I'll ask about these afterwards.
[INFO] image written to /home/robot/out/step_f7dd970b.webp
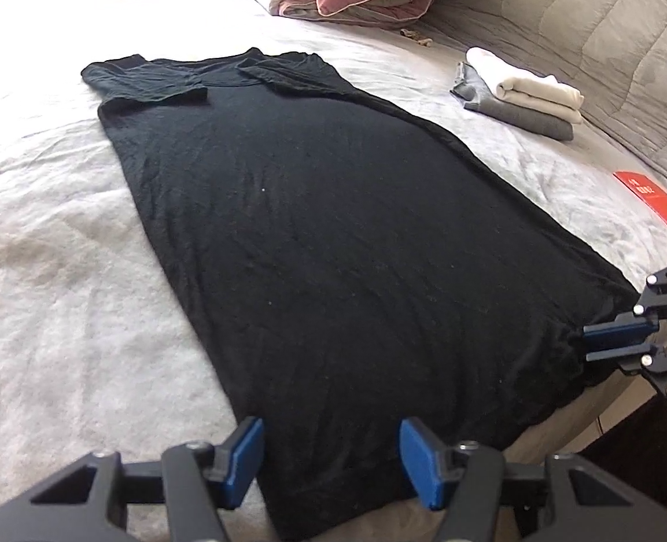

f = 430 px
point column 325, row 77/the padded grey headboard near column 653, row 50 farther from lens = the padded grey headboard near column 653, row 50
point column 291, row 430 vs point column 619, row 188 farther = point column 619, row 188
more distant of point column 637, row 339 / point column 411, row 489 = point column 637, row 339
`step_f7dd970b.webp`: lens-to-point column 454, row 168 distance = 0.413 metres
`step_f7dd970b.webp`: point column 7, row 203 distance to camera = 0.236 metres
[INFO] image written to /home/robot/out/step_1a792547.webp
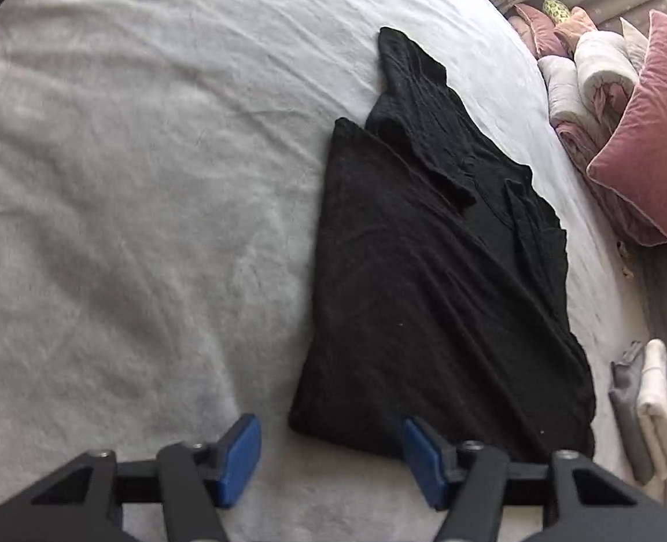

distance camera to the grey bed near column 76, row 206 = 0.134 metres
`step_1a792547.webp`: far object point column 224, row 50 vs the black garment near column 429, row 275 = the black garment near column 429, row 275
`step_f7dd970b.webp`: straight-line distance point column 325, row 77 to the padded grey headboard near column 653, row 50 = 0.770 metres
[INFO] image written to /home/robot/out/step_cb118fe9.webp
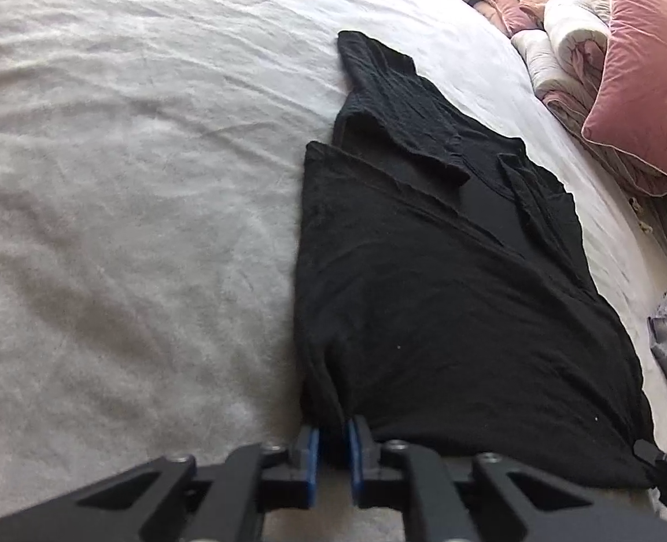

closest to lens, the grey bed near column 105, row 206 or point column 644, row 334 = the grey bed near column 105, row 206
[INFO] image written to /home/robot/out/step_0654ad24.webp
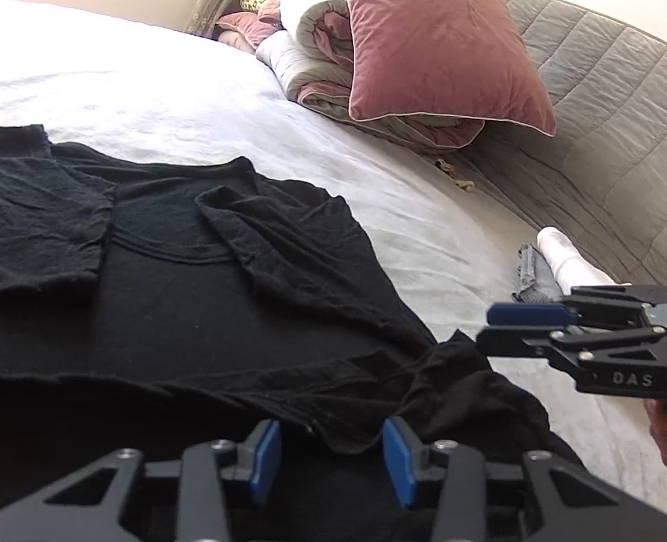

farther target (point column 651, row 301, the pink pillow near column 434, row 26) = the pink pillow near column 434, row 26
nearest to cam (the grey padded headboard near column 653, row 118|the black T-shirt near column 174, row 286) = the black T-shirt
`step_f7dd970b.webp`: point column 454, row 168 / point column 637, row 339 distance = 0.243 metres
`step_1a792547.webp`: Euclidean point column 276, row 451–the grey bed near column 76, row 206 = 0.118 metres
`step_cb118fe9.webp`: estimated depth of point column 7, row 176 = 0.137 metres
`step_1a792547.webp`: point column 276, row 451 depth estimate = 0.154 metres
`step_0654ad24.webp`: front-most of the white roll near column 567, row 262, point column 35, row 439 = point column 35, row 439
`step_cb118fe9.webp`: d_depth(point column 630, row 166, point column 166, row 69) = 0.698 metres
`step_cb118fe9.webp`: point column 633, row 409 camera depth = 0.316 metres
